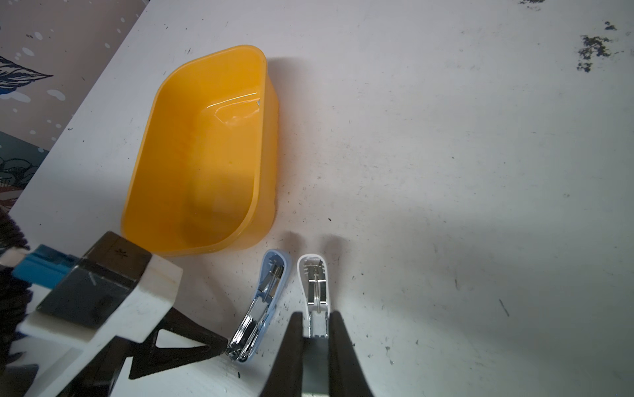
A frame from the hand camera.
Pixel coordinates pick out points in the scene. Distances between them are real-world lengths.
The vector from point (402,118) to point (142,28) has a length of 63 centimeters.
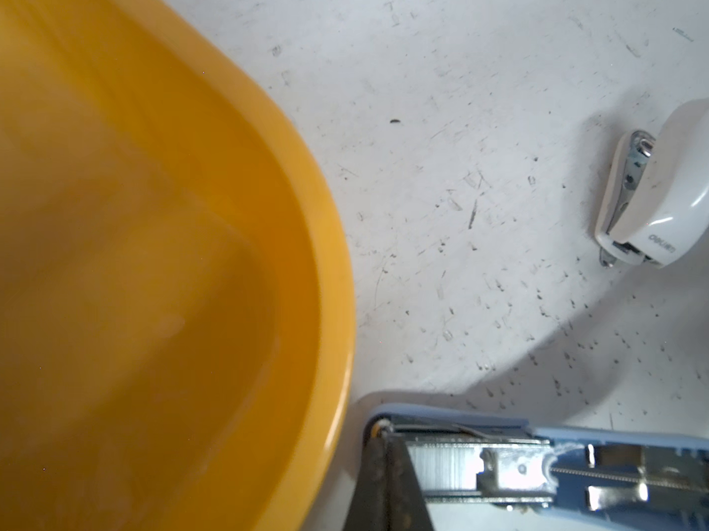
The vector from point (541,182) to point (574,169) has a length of 2 centimeters.
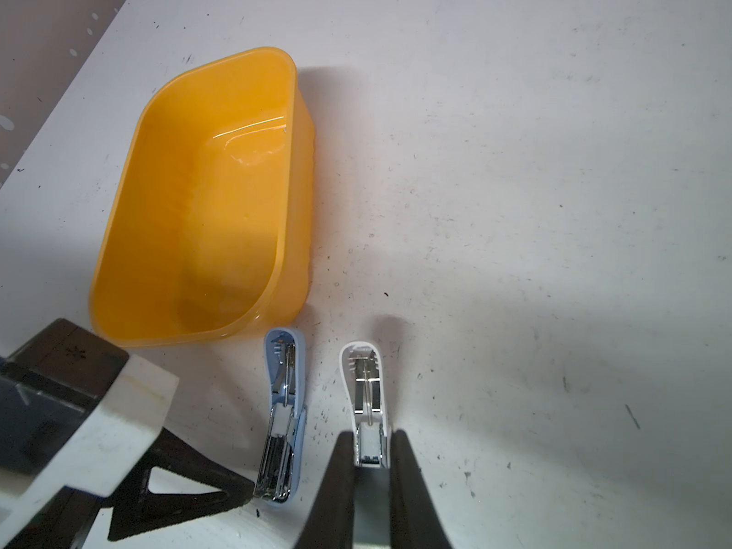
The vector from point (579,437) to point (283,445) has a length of 19 centimeters.
